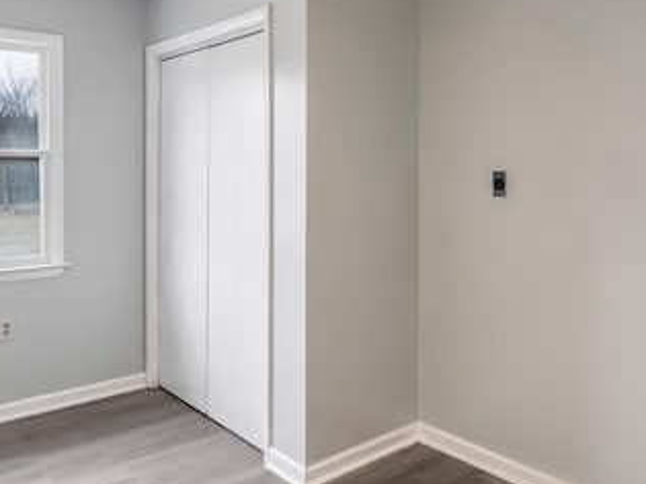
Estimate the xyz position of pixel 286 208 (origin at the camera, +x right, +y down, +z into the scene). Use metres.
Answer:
(-0.17, -0.16, 2.82)

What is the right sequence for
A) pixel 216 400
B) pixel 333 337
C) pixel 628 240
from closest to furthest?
pixel 628 240, pixel 333 337, pixel 216 400

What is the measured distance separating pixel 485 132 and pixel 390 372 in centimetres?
125

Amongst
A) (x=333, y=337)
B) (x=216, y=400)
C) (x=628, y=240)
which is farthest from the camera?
(x=216, y=400)

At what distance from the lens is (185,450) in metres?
3.18

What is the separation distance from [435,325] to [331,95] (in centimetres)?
126

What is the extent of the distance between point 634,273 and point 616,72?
77 centimetres

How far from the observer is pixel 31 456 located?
3108 millimetres

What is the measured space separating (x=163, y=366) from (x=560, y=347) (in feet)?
8.01

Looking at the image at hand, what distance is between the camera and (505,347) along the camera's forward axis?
285 centimetres

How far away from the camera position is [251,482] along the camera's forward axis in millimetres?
2860

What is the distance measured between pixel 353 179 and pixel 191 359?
1572 millimetres

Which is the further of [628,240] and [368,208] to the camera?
[368,208]

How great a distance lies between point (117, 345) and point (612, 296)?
2.84 m

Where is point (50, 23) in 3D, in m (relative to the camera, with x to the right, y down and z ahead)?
(-1.56, -1.25, 3.48)

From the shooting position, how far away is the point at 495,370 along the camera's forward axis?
2.91 meters

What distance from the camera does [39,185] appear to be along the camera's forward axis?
3.59 meters

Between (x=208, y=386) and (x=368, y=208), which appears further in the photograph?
(x=208, y=386)

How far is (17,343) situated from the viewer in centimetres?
354

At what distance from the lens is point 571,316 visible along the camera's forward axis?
8.53ft

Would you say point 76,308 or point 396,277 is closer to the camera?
point 396,277

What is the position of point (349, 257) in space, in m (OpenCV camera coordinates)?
(0.12, 0.06, 2.89)

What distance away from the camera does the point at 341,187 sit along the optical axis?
9.25 ft
